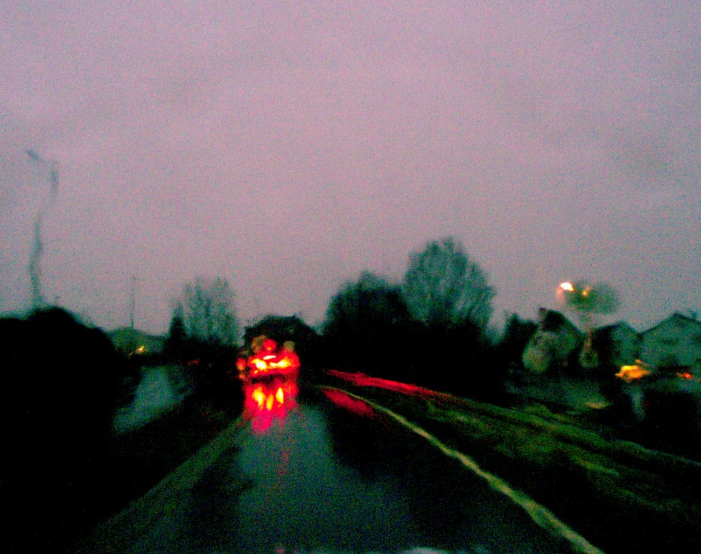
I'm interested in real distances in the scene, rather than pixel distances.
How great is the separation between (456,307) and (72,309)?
1892cm

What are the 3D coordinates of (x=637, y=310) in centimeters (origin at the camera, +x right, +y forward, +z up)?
(377, 682, -44)

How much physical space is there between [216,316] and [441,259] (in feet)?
40.0

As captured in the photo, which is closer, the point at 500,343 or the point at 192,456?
the point at 192,456

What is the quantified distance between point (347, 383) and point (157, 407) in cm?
1722

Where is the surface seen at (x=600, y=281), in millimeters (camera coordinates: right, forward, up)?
(3349, 7011, -67)

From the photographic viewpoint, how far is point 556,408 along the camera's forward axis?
31.8 m

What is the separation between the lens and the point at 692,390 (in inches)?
865

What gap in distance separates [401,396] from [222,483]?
13061mm

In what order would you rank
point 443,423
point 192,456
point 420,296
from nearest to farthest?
point 192,456 → point 443,423 → point 420,296

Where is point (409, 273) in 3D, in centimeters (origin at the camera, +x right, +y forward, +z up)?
(269, 2374, 14)

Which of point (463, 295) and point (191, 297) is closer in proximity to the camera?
point (191, 297)

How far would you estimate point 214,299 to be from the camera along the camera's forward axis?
558 inches

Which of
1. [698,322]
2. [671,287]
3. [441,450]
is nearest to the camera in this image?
[671,287]

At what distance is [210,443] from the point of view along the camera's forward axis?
8.39m

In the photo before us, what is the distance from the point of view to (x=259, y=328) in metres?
61.5

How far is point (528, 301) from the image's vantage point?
7004 millimetres

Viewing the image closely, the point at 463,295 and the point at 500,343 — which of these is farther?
the point at 500,343

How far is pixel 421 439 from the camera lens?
32.2ft

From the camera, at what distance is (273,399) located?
114 ft

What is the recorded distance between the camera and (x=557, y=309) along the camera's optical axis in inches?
280

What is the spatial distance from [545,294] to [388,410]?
8123mm

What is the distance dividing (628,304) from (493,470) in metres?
2.81
